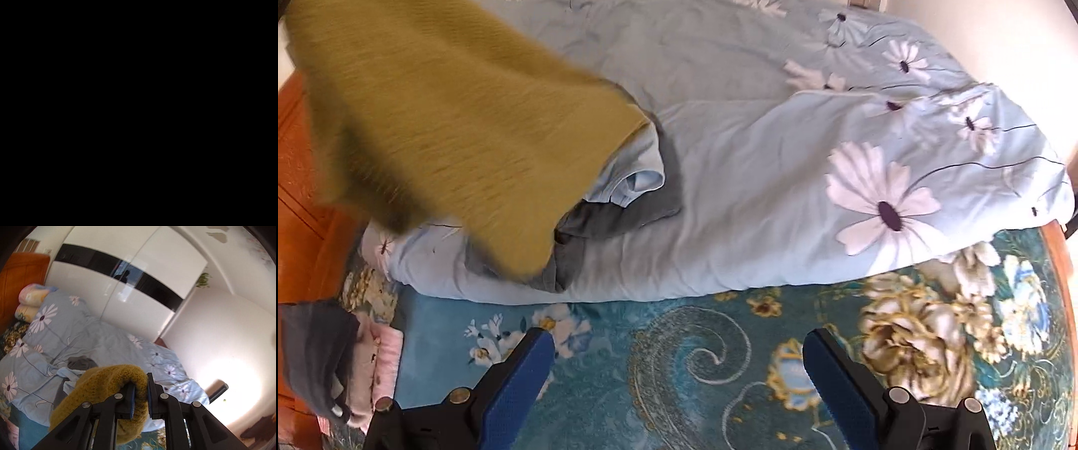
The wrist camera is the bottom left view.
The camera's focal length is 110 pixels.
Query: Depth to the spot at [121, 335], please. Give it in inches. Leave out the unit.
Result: 43.4
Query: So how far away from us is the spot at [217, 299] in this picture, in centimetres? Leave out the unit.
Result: 137.5
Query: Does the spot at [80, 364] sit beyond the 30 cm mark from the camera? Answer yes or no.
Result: Yes.
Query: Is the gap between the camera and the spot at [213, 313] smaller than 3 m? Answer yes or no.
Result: Yes.
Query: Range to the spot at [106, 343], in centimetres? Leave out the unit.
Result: 84.7
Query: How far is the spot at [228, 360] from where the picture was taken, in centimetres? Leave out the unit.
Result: 115.2
